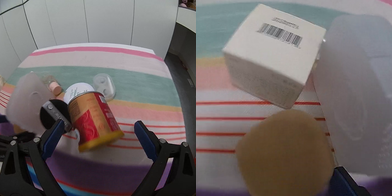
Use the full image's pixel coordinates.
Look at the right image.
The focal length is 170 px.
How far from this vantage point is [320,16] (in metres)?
0.18

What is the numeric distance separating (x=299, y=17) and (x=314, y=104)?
103mm

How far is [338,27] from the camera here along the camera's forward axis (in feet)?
0.26

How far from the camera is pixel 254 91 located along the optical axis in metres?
0.12

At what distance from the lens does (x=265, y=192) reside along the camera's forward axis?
0.09 m

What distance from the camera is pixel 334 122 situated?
0.11 m

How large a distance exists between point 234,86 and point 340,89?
0.258 feet

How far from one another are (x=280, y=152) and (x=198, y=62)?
0.334ft

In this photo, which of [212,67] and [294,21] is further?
[212,67]

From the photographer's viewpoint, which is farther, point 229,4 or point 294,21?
point 229,4

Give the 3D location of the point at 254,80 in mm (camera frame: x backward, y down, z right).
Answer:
(-105, -11, -25)

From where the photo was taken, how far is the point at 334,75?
0.10 meters

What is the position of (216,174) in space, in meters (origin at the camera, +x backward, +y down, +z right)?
(-0.098, 0.052, -0.052)

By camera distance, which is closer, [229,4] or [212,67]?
[212,67]

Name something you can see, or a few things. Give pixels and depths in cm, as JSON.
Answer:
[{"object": "tan sponge", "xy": [284, 162], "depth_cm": 9.9}]

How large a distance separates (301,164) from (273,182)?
21 mm

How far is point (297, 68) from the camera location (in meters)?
0.09

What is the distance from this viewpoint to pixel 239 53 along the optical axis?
0.09m
